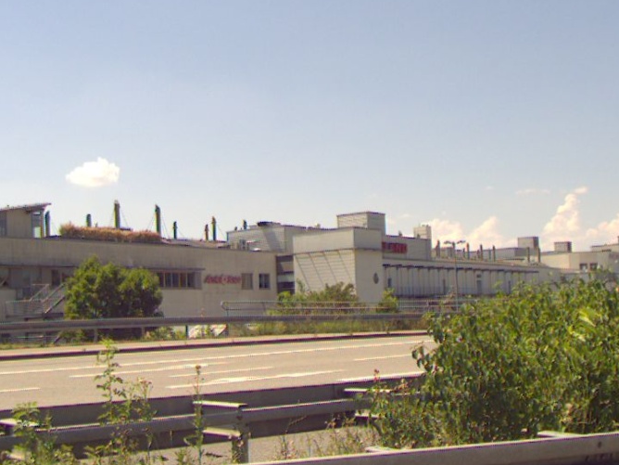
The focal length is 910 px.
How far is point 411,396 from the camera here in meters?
6.12

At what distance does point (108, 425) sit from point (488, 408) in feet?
10.0

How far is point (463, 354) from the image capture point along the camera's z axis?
20.6ft

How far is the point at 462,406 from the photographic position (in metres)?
6.23

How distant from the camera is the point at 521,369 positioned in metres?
6.24

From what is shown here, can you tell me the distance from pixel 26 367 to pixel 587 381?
44.5 feet

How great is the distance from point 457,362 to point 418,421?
47 cm

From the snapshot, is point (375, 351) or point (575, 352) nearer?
point (575, 352)

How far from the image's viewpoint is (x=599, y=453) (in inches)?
211

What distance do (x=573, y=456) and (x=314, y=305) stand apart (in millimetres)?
35558

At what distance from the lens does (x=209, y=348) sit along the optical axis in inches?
919

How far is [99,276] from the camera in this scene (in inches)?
1820

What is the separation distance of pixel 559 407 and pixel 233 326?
28.4 meters

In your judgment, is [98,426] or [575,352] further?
[575,352]

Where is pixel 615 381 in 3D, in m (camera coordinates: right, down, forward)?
(2.11, 1.00, 6.50)

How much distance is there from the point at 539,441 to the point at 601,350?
6.09 feet

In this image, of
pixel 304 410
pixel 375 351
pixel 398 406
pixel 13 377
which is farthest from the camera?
pixel 375 351

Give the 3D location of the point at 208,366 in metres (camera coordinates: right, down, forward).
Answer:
(-2.04, 2.54, 17.84)

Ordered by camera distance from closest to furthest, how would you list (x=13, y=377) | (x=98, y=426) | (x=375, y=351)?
(x=98, y=426) < (x=13, y=377) < (x=375, y=351)

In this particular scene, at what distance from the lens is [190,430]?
488 centimetres

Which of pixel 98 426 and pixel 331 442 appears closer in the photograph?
pixel 98 426

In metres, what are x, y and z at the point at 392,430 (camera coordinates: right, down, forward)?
(0.52, 1.21, 5.81)

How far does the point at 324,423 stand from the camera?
5949mm
